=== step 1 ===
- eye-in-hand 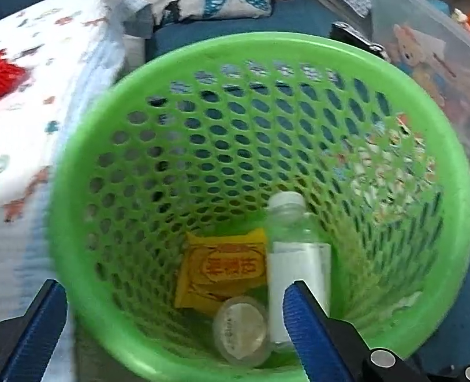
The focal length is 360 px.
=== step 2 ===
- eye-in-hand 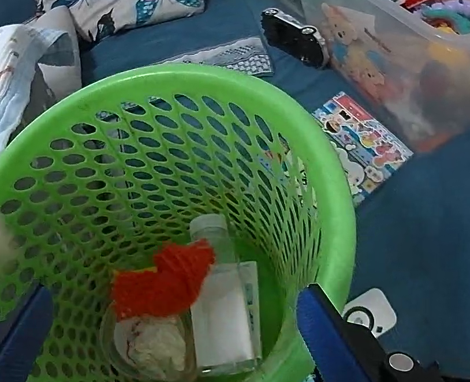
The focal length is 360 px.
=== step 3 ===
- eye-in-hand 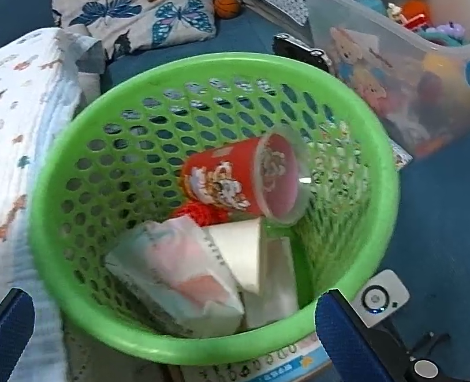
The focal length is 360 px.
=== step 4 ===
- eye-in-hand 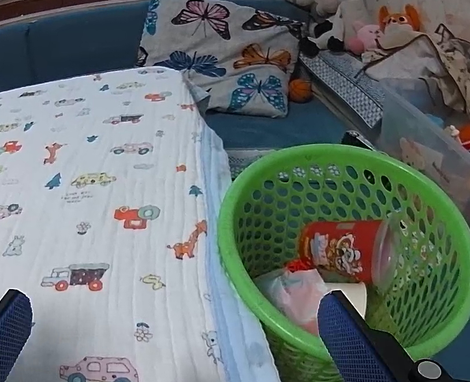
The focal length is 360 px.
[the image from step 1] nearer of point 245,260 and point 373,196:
Point 373,196.
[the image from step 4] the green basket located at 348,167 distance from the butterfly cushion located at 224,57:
920 mm.
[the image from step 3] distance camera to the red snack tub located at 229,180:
317 mm.
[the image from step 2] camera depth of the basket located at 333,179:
186 mm.
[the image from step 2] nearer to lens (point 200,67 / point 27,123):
Point 200,67.
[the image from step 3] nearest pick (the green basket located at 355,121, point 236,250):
The green basket located at 355,121.
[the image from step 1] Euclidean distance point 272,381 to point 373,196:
219 mm.
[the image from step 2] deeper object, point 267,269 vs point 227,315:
Point 267,269.
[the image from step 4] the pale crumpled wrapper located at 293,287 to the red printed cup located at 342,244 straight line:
78 mm.
